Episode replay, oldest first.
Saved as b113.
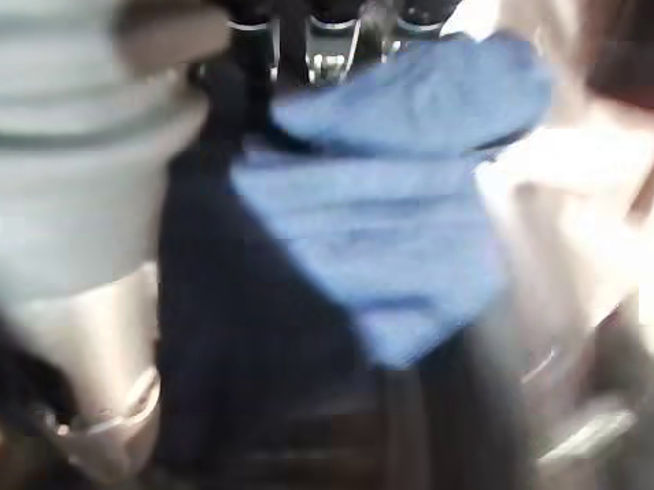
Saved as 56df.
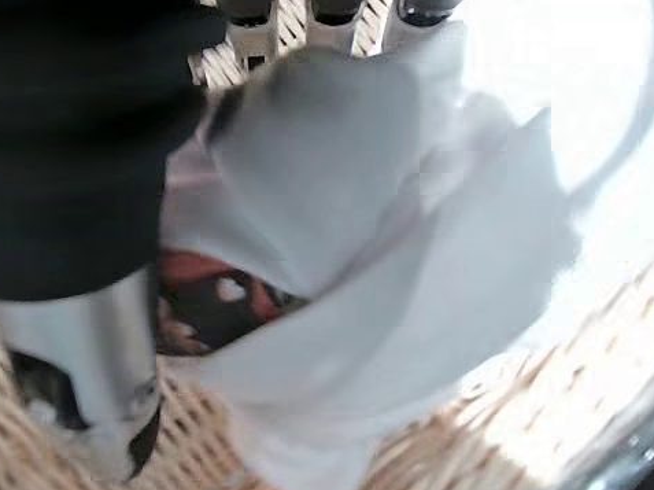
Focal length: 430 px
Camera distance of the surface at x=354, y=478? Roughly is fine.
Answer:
16 centimetres.
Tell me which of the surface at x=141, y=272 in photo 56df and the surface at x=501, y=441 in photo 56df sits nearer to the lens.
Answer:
The surface at x=141, y=272 in photo 56df.
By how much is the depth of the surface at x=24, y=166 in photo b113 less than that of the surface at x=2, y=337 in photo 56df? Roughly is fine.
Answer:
2 centimetres.
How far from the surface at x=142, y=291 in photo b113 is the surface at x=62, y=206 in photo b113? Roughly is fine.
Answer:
3 centimetres.
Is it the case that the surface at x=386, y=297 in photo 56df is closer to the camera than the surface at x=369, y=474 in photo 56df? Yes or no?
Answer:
Yes.
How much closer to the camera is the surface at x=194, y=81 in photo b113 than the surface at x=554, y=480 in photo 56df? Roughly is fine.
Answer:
8 centimetres.
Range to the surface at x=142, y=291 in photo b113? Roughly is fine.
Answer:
9 centimetres.
